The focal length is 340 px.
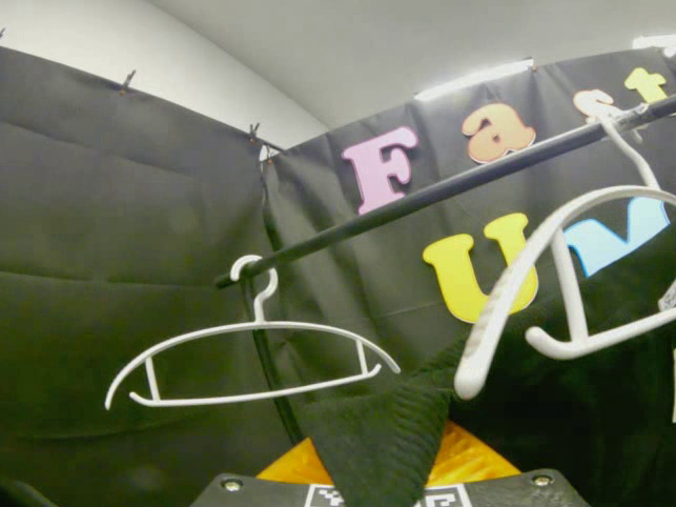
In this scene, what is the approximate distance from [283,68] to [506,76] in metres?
1.646

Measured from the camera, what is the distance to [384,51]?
1.997m

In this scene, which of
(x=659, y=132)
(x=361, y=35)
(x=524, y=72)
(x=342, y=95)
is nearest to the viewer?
(x=659, y=132)

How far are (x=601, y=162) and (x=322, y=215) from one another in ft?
3.392

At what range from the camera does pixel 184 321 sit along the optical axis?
0.900 meters

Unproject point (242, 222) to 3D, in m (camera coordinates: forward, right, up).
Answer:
(1.267, -0.375, 0.131)

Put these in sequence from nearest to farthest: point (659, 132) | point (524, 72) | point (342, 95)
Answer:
point (659, 132), point (524, 72), point (342, 95)

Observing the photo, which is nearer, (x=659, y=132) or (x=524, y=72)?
(x=659, y=132)

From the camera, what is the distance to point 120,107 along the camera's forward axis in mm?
937

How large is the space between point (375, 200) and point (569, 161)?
2.290 ft

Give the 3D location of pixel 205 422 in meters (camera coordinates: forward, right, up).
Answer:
(0.798, -0.394, -0.547)

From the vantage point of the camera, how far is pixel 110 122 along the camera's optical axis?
894 millimetres

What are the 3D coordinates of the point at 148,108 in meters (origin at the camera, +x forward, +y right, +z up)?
(1.052, -0.767, 0.611)

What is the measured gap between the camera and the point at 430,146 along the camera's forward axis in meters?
1.127

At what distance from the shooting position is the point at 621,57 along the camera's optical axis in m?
0.699

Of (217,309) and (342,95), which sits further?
(342,95)

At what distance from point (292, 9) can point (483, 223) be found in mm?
1845

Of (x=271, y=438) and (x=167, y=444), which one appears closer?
(x=167, y=444)

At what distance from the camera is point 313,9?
1559mm

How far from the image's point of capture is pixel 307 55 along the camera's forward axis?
6.377 feet

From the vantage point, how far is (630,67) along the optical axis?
0.677 m

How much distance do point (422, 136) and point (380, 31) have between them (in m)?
1.370

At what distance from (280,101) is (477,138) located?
1569 millimetres
